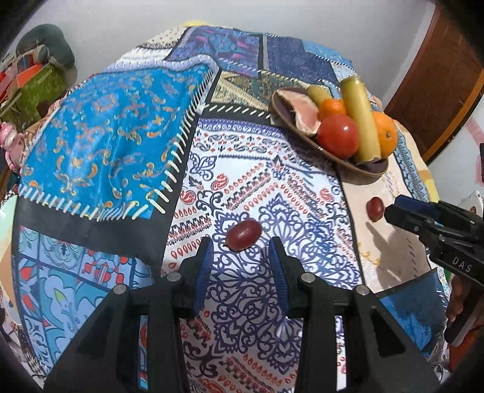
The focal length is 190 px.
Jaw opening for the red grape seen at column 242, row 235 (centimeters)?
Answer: To fit around the red grape seen at column 242, row 235, the fingers should spread 1.9 cm.
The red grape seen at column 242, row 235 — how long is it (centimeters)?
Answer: The span of the red grape seen at column 242, row 235 along its longest direction is 2.9 cm.
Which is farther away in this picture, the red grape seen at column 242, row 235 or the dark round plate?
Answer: Between the red grape seen at column 242, row 235 and the dark round plate, the object deeper in the scene is the dark round plate.
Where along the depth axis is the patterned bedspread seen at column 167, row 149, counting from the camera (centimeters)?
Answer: Looking through the camera, the patterned bedspread is about 15.6 cm away.
